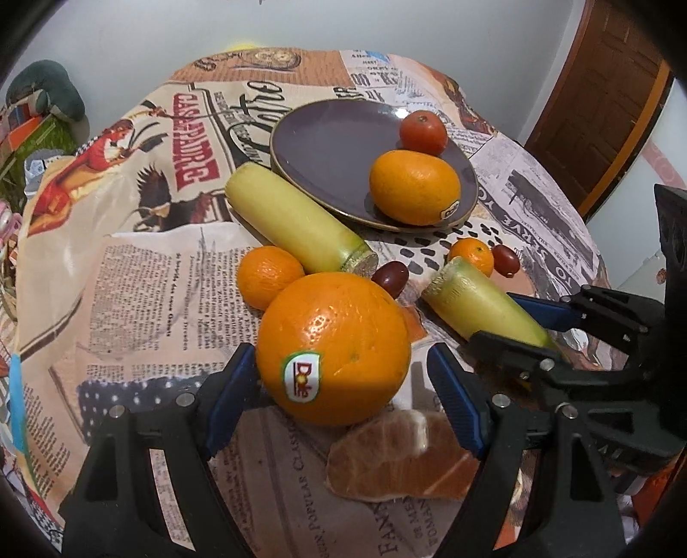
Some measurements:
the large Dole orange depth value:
85 mm
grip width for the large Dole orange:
60 mm
